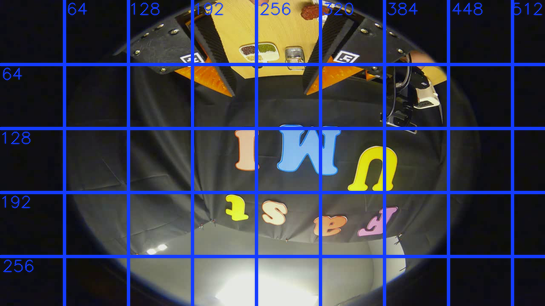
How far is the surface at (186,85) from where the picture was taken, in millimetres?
730 mm.
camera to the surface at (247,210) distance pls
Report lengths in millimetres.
953 mm.
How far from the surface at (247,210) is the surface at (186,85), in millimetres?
1157 mm.
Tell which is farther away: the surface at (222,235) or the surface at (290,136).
The surface at (222,235).
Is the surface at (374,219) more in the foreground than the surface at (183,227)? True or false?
True.
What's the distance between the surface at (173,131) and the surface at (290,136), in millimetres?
738 mm.
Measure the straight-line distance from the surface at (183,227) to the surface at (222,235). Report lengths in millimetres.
671 mm.
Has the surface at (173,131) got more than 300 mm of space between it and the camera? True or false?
True.
